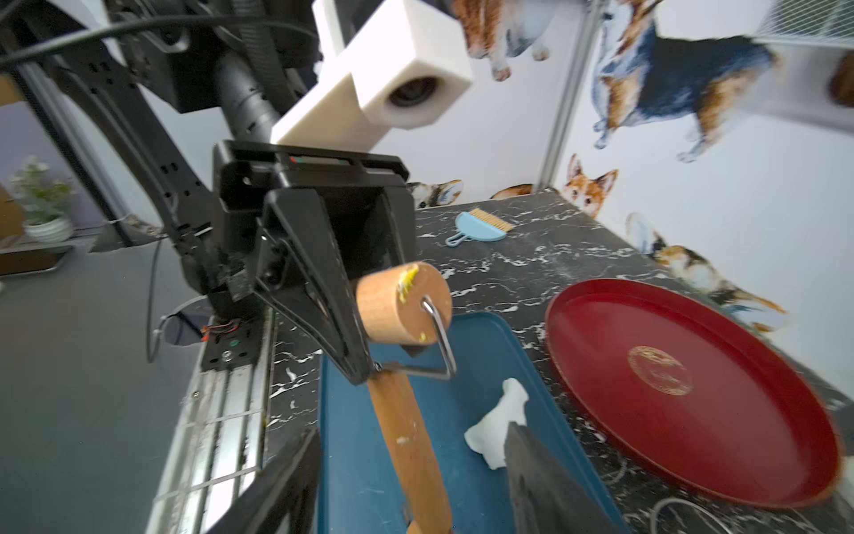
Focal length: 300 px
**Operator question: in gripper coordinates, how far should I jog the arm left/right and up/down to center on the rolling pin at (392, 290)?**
The in-plane displacement from the gripper axis to the rolling pin at (392, 290) amounts to 0.010 m left and 0.027 m up.

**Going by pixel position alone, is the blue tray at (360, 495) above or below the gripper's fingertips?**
The blue tray at (360, 495) appears below the gripper's fingertips in the shot.

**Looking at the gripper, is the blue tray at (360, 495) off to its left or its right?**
Measured against the claw, the blue tray at (360, 495) lies left.

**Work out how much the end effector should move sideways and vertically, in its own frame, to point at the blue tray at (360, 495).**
The in-plane displacement from the gripper axis to the blue tray at (360, 495) amounts to 0.053 m left and 0.222 m down.

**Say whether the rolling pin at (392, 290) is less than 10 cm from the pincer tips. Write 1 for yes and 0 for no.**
1

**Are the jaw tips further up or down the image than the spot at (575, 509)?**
The jaw tips are further up in the image.

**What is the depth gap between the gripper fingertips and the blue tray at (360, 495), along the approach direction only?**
Projected onto the approach axis, the distance from the fingertips to the blue tray at (360, 495) comes to 0.104 m.

